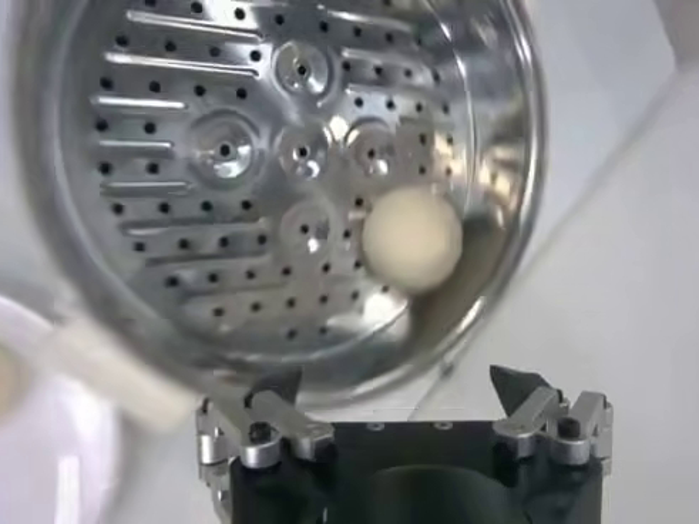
1. camera to pixel (590, 399) distance pls
16.6 cm
2. What's the depth to pixel (348, 264)?
34.0 cm
3. Could you estimate how far pixel (343, 345) is from the camera?
33.7 cm
4. Find out if pixel (110, 53) is farther than 49 cm from the camera
True or false?
False
